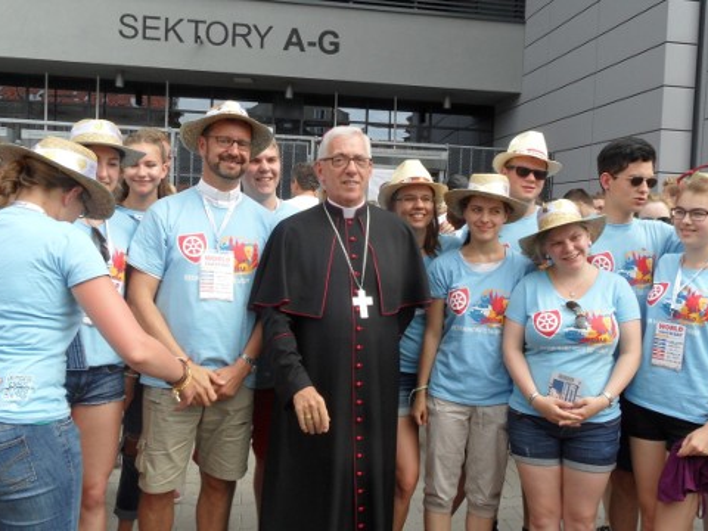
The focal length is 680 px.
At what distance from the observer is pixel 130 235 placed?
338 cm

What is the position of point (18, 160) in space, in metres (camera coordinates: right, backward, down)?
(-1.14, -2.34, -0.36)

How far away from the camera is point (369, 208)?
3.24m

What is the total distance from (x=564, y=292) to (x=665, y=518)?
1.08 m

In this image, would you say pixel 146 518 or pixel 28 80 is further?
pixel 28 80

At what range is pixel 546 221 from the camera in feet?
9.98

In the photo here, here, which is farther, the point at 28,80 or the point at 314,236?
the point at 28,80

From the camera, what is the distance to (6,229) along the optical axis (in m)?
2.12

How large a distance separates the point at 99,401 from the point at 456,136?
45.9ft

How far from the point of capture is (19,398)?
6.90 feet

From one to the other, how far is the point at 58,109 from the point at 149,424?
13.6 m

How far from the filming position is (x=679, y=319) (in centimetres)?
294

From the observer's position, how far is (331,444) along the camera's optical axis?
3.00 meters

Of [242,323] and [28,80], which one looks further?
[28,80]

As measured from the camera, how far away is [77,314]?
88.9 inches

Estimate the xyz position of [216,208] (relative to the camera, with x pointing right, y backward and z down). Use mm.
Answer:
(-641, -3192, -264)

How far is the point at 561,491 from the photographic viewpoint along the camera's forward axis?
3049 millimetres

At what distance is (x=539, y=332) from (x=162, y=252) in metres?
1.70

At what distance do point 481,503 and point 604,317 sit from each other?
3.49 ft

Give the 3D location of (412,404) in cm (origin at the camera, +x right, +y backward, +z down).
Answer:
(29, -340, 70)

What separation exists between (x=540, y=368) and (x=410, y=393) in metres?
0.71
